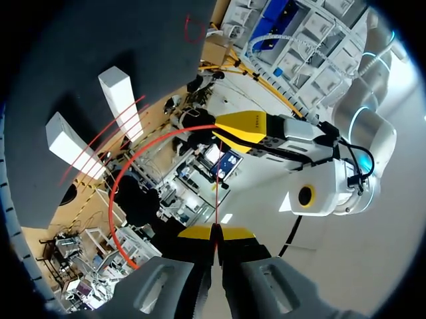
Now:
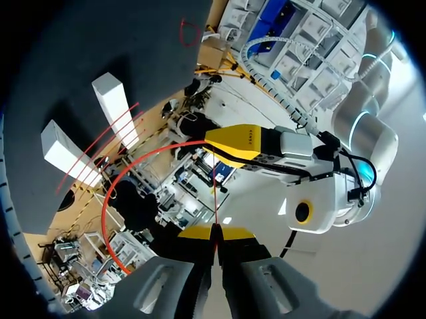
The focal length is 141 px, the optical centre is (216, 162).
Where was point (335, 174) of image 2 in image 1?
[334, 159]
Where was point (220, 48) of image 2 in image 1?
[223, 45]
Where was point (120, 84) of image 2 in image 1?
[127, 77]
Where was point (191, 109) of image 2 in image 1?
[193, 105]
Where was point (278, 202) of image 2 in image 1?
[278, 199]
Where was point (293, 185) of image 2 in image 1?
[295, 171]
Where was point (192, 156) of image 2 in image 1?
[193, 152]
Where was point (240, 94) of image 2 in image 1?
[243, 91]
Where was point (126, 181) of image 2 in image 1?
[128, 176]
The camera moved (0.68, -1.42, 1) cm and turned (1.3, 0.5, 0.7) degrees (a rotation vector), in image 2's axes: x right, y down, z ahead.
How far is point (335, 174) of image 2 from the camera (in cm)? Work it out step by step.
Same point in image 1: (334, 159)
Lens distortion: too large to triangulate
Estimated depth ≈ 10.5 cm
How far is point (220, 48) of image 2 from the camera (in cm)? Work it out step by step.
Same point in image 1: (223, 45)
Lens distortion: too large to triangulate
Estimated depth ≈ 104.7 cm
